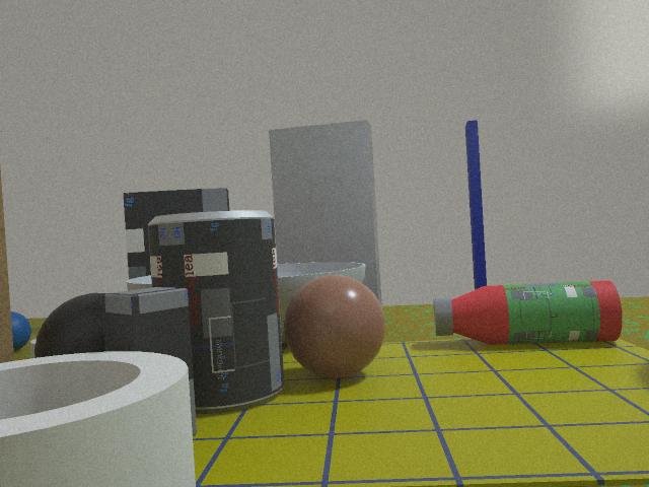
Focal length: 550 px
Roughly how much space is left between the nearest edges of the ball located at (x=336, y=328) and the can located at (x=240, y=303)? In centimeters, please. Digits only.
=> 0.6
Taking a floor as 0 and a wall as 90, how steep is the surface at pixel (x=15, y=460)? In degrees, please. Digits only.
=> 90
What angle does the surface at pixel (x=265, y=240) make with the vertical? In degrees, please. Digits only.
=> 0
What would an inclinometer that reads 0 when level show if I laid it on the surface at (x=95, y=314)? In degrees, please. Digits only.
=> 46
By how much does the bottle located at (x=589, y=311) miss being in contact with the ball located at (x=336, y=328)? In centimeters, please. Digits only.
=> 6.7
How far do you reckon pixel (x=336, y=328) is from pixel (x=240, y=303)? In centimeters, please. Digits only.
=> 6.2
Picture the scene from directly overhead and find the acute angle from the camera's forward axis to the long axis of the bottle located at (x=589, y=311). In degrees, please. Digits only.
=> 81
